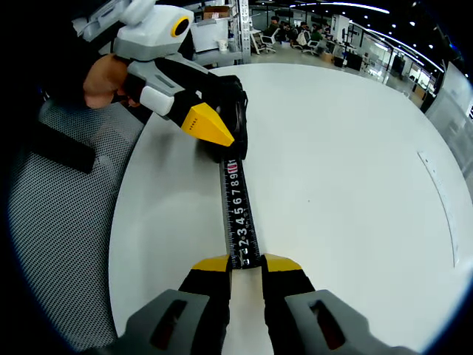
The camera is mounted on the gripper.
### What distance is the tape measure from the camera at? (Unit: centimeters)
12.0

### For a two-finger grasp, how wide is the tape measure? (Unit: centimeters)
2.4

